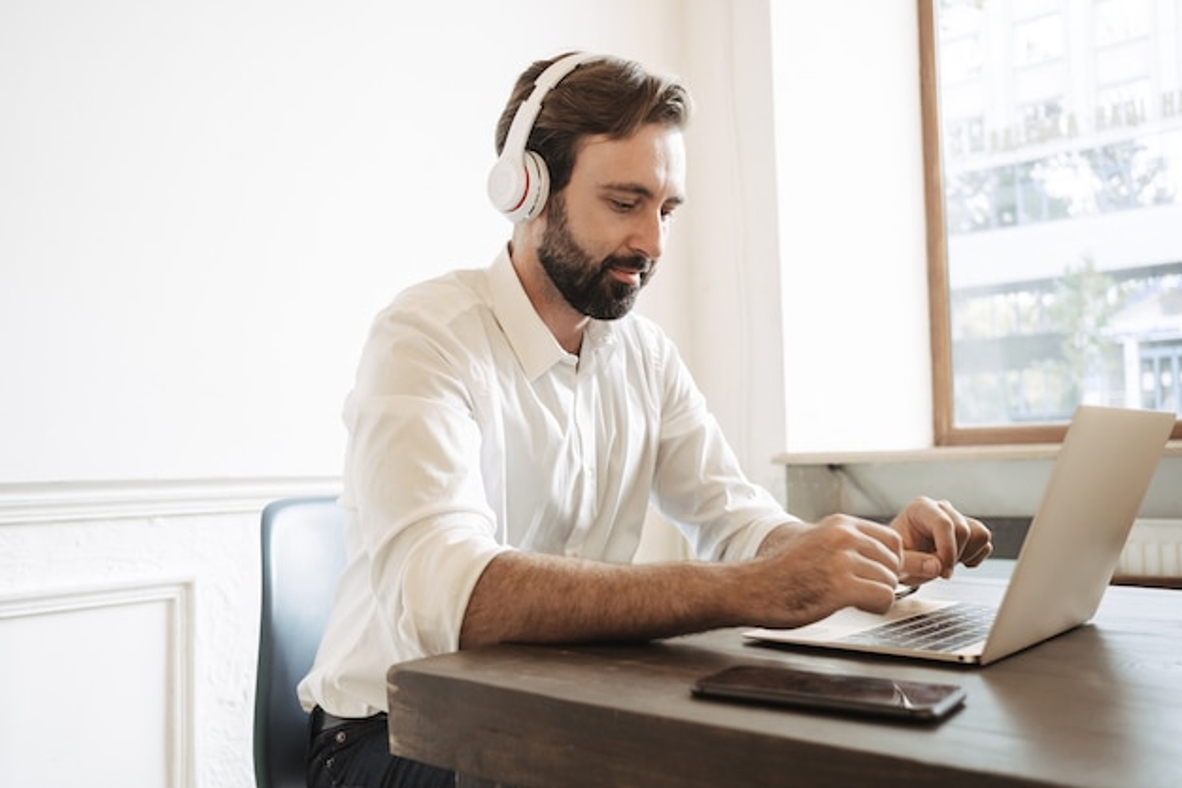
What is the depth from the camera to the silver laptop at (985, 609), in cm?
87.9
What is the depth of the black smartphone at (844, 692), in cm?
65.8
